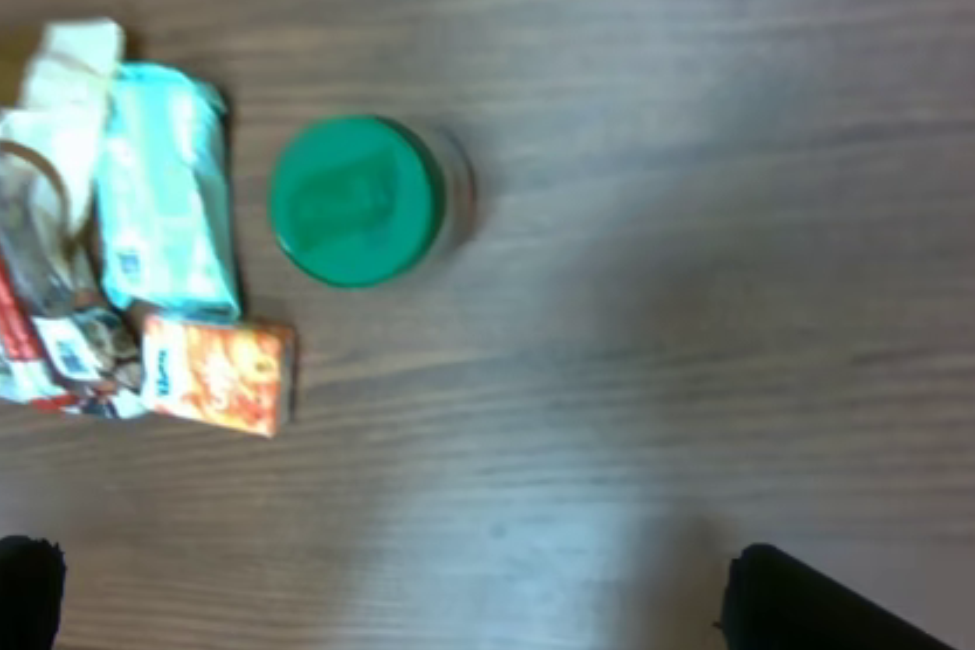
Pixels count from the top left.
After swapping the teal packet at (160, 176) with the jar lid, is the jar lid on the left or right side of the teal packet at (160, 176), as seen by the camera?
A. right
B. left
B.
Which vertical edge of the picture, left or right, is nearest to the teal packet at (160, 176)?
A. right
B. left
B.
